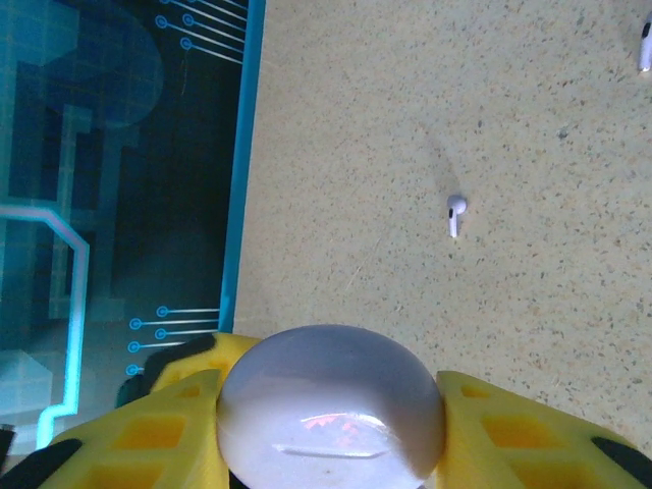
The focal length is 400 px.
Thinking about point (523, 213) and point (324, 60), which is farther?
point (324, 60)

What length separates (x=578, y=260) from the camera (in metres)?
0.247

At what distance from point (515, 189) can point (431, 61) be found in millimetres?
146

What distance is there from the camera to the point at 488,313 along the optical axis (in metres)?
0.293

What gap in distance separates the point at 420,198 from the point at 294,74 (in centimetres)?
28.8

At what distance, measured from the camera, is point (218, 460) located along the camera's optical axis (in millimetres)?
78

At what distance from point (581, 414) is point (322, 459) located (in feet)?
0.767

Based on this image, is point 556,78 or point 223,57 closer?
point 556,78

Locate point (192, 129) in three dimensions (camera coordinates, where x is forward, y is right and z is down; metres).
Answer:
(0.648, -0.221, -0.194)

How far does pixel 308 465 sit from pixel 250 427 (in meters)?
0.014

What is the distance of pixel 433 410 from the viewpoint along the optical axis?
0.256ft

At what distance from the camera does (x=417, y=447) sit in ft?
0.248

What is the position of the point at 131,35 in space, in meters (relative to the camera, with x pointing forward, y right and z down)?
(0.582, -0.289, -0.315)

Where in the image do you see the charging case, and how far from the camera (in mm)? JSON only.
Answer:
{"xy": [331, 391], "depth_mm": 72}

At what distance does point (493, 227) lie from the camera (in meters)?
0.293

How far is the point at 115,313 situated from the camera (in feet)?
1.981

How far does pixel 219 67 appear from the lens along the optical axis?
66.6 centimetres

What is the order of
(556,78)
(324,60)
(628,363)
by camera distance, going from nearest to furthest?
1. (628,363)
2. (556,78)
3. (324,60)
